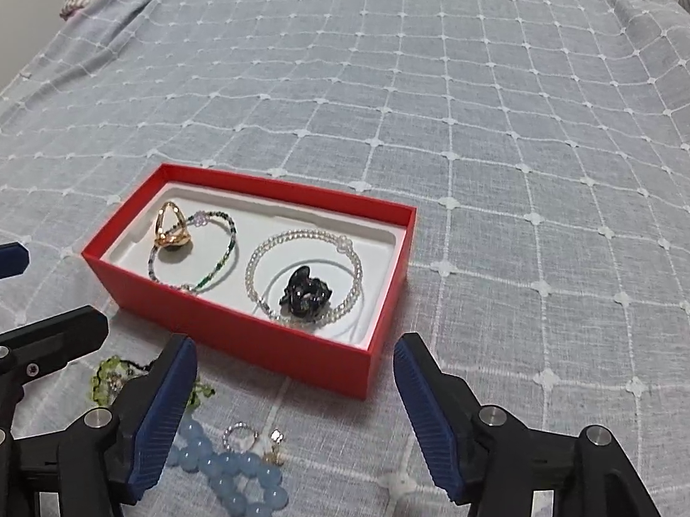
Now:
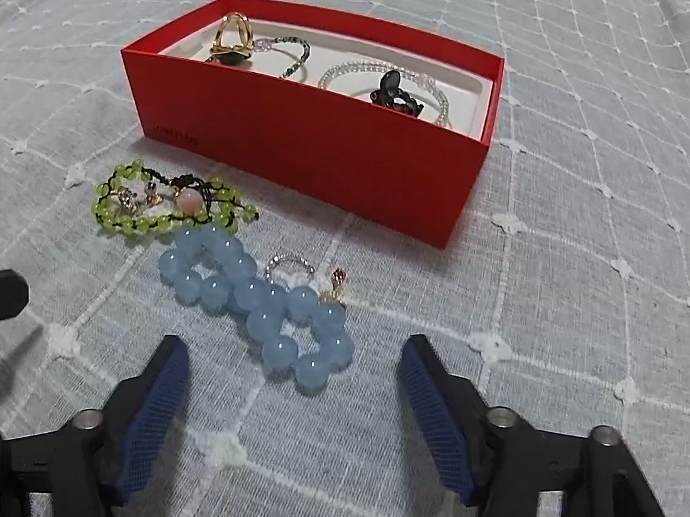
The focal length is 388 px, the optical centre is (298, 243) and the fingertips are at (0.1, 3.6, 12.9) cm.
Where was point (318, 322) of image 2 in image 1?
[261, 478]
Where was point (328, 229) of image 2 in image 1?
[269, 396]
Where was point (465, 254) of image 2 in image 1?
[383, 404]
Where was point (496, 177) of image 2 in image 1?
[422, 313]
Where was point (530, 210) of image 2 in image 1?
[451, 344]
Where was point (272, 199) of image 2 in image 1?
[225, 372]
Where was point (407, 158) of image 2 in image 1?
[317, 356]
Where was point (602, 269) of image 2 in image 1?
[521, 388]
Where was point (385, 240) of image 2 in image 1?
[315, 400]
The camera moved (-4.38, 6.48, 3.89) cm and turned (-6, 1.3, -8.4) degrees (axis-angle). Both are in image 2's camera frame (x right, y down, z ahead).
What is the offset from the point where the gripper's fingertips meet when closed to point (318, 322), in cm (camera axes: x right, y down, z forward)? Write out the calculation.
In image 1: (261, 478)
Lens distortion: too large to triangulate
Estimated depth ~ 13.2 cm
Right of the camera = (x - centre x) * depth / focal length = (318 - 298) * 13.2 / 388 = 0.7 cm
Down from the camera = (y - centre y) * depth / focal length = (322 - 243) * 13.2 / 388 = 2.7 cm
From the fingertips = (right, down, depth) - fingertips = (0.7, 2.7, 13.2) - (0.1, 3.6, 12.9) = (0.6, -0.9, 0.3) cm
Between the fingers? maybe
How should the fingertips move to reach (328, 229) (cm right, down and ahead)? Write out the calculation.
In image 1: (269, 396)
Lens distortion: too large to triangulate
Estimated depth ~ 16.5 cm
Right of the camera = (x - centre x) * depth / focal length = (328 - 298) * 16.5 / 388 = 1.3 cm
Down from the camera = (y - centre y) * depth / focal length = (229 - 243) * 16.5 / 388 = -0.6 cm
From the fingertips = (right, down, depth) - fingertips = (1.3, -0.6, 16.5) - (0.1, 3.6, 12.9) = (1.2, -4.2, 3.6) cm
Between the fingers? no
